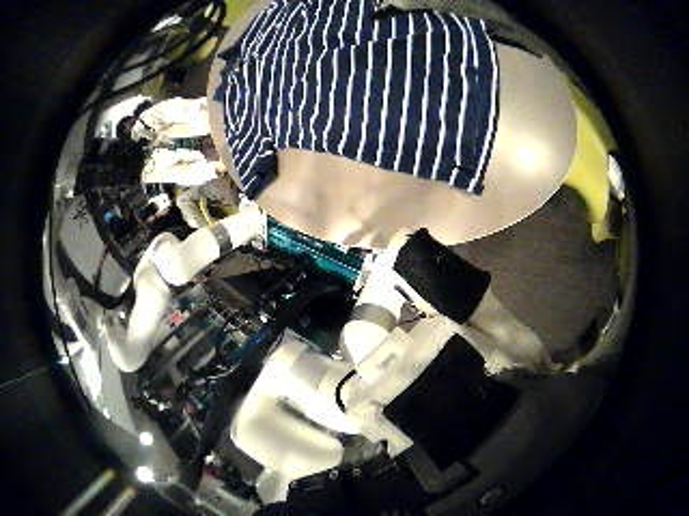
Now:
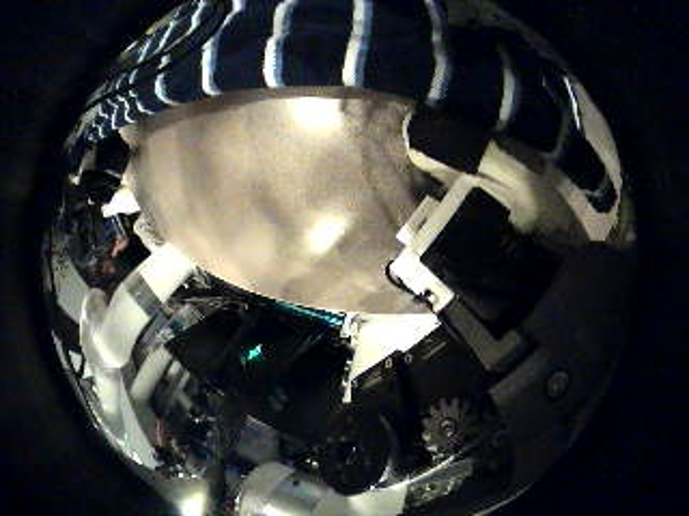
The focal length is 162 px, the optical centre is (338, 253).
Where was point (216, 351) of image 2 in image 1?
[264, 289]
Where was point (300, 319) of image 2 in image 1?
[330, 274]
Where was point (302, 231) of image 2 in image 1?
[357, 207]
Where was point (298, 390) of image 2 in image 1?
[320, 319]
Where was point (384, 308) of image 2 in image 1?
[381, 242]
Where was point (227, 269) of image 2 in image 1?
[310, 223]
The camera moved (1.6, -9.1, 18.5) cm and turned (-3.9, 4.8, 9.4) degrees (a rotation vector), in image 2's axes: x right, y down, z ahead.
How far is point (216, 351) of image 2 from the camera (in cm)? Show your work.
Match in image 1: (264, 289)
Lens distortion: too large to triangulate
Depth by eye: about 25.3 cm
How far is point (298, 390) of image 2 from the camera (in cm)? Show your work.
Match in image 1: (320, 319)
Lens distortion: too large to triangulate
Depth by eye: about 23.0 cm
